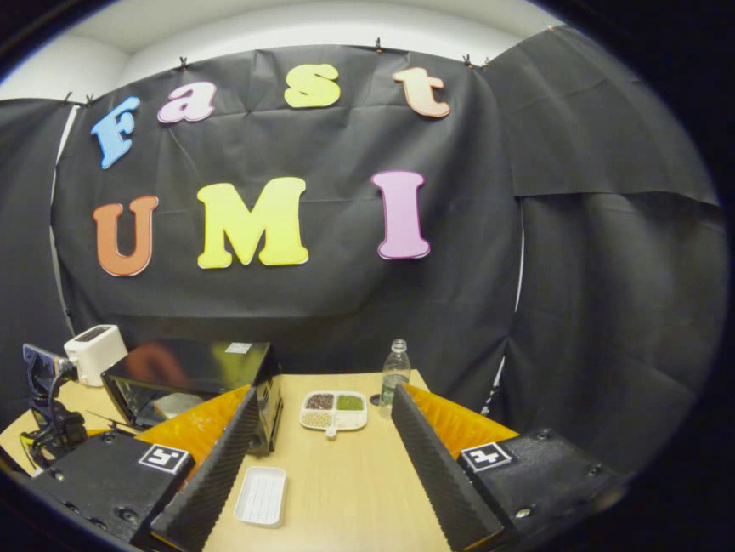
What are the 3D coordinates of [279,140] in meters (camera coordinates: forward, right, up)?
(0.713, -0.250, 0.479)

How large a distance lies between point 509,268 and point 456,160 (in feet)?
1.456

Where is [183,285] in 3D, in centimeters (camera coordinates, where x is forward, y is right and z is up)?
(71.5, -57.2, -3.0)

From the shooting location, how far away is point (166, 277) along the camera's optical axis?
698 millimetres

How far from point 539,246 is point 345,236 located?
25.22 inches

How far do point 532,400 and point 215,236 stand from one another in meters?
1.231

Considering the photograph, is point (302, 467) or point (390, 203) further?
point (390, 203)

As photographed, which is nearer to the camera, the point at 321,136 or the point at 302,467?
the point at 302,467

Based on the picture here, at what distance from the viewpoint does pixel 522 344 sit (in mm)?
832

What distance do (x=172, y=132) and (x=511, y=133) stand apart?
1.202 metres

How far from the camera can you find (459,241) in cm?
83.3

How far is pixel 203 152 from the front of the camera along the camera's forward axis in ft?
2.191

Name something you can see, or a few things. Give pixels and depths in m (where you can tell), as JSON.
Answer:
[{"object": "small white tray", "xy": [261, 495]}, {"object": "oven", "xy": [193, 389], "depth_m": 0.341}, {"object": "table", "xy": [354, 498]}]

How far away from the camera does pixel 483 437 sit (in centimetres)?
8.5

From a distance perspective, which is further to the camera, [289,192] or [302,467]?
[289,192]

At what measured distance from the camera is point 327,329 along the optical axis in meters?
0.799

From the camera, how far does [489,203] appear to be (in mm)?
828

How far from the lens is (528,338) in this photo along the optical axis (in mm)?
808
